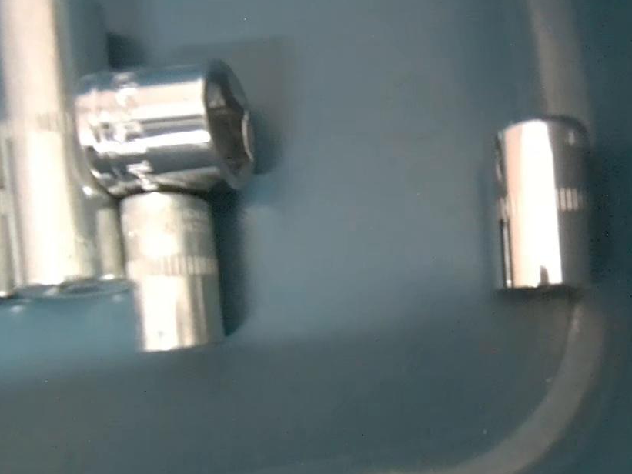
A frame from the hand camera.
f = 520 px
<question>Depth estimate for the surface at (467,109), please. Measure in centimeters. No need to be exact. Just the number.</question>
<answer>10</answer>
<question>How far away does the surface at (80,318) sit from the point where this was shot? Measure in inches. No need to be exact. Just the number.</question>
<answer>4</answer>
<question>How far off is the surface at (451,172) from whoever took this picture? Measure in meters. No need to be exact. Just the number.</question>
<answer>0.10</answer>
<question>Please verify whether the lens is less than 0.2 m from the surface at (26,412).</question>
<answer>yes</answer>
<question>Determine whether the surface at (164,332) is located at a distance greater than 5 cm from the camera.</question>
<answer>yes</answer>
